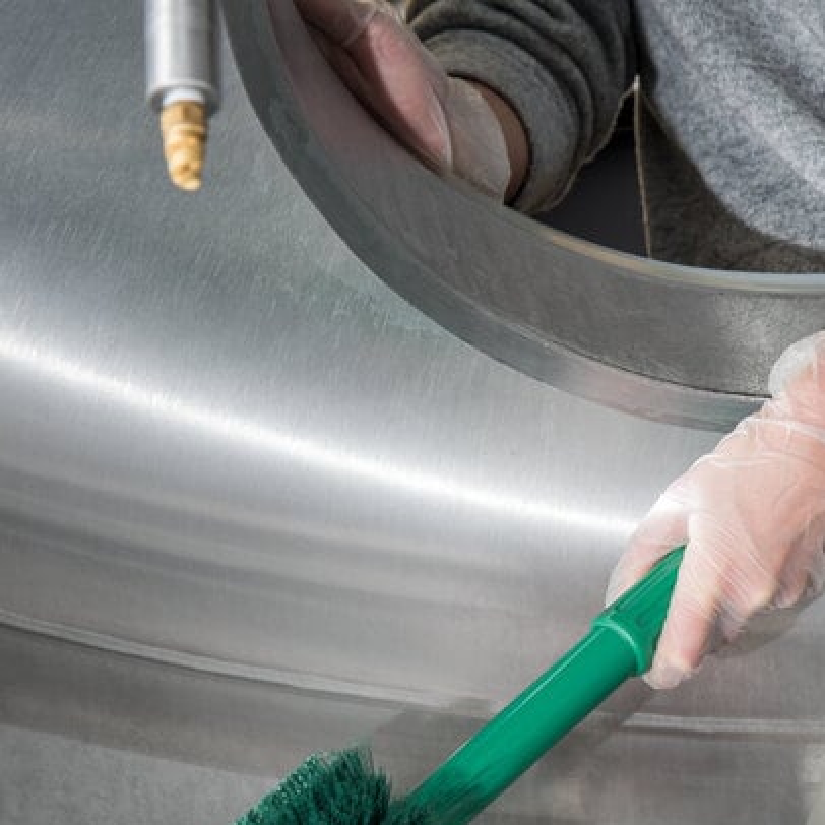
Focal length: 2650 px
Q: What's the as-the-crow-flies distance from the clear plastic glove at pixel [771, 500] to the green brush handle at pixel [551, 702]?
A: about 0.5 feet
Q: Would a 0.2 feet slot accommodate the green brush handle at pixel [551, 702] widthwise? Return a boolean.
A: true
